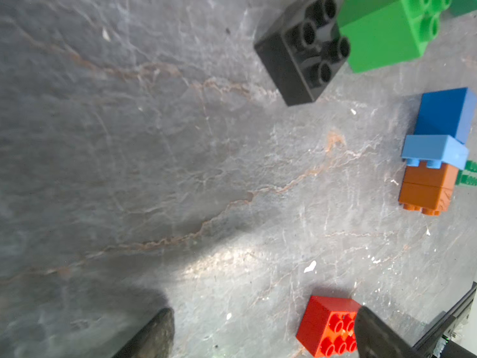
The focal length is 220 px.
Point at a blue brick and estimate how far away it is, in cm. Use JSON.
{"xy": [437, 149], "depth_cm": 17.6}
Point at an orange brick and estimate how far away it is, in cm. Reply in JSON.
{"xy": [420, 175], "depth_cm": 19.8}
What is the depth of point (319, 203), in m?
0.14
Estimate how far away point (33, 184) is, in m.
0.07
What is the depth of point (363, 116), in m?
0.15
